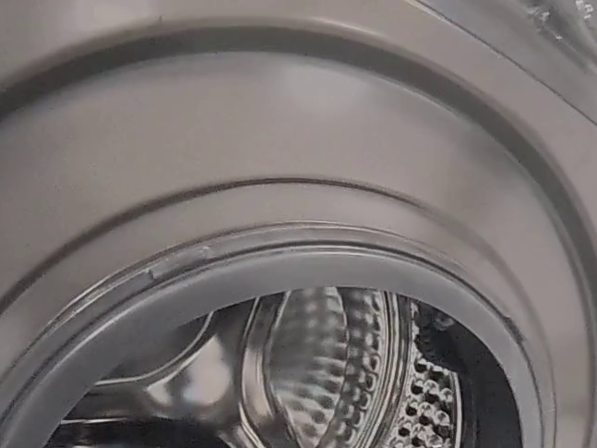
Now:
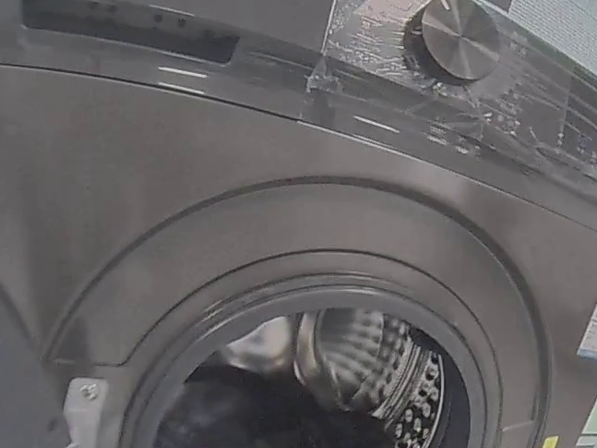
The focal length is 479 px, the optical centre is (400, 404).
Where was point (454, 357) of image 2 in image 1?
[503, 366]
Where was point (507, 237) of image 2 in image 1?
[576, 180]
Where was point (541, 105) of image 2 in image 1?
out of view
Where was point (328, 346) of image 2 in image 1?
[283, 382]
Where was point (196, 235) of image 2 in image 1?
[51, 136]
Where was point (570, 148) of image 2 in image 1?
out of view
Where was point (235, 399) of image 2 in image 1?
out of view
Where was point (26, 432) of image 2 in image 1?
out of view
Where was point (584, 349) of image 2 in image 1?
out of view
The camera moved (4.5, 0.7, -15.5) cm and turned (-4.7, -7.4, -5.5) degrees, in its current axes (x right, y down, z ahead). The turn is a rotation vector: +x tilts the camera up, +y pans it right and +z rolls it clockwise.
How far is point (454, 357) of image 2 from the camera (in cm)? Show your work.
Match in image 1: (503, 366)
Lens distortion: small
Without the rotation = (503, 366) rotated by (4.7, 7.4, 5.5) degrees = (577, 338)
Disparity in x = 577 - 454 = 123 px
Pixels from centre = 577 - 400 = 177 px
Depth = (focal length * move right - pixels from centre * move ahead) / disparity = (479 * 4.5 - 177 * (-15.5)) / 123 = (2155.5 - (-2743.5)) / 123 = 4899 / 123 = 39.8 cm
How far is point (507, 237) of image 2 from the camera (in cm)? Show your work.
Match in image 1: (576, 180)
Lens distortion: too large to triangulate
Depth by eye ~ 35.4 cm
